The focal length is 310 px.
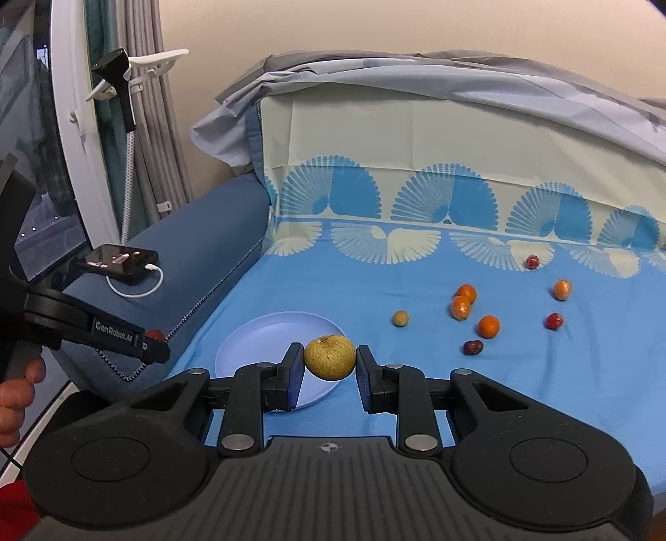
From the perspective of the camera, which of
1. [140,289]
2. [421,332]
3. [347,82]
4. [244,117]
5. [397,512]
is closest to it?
[397,512]

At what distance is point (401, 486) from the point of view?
4.5cm

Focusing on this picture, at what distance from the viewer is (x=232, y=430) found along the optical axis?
61 mm

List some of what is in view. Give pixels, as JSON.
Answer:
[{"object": "white-framed window", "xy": [71, 137]}]

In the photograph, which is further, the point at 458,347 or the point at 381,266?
the point at 381,266

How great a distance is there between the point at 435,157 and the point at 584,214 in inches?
17.58

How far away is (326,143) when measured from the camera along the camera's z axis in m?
0.74

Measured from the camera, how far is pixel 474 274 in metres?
0.60

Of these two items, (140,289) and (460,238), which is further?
(460,238)

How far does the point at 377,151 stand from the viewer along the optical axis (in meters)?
0.72

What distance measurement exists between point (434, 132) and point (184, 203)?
0.95 meters

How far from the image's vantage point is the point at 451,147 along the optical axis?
669 millimetres

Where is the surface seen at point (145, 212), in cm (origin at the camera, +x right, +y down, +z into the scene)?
(-64.3, -23.1, 92.2)

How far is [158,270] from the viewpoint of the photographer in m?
0.41

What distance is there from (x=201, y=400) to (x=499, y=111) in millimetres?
816

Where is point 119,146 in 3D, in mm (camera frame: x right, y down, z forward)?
(-688, -431, 769)

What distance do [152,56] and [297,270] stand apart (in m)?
0.74

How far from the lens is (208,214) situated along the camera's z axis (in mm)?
631
